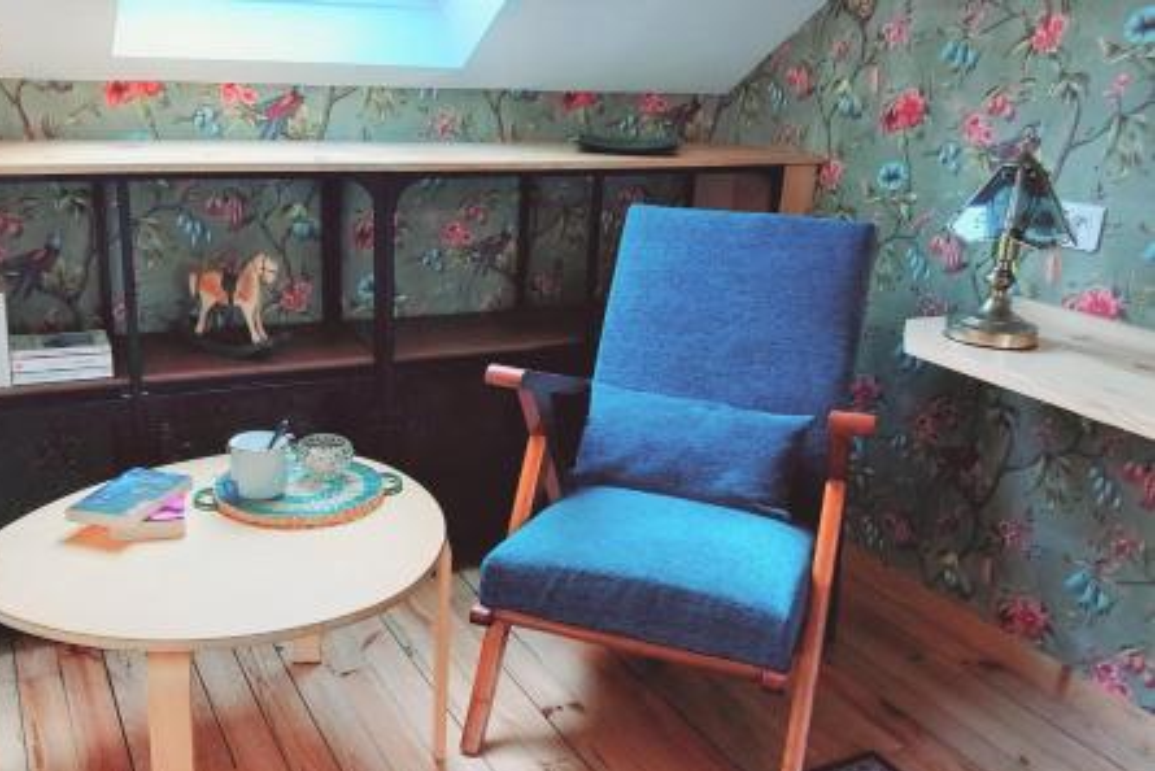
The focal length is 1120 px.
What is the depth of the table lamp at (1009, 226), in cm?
205.5
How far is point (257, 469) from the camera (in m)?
1.865
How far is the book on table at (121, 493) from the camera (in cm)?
180.0
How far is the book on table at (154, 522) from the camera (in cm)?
175.5
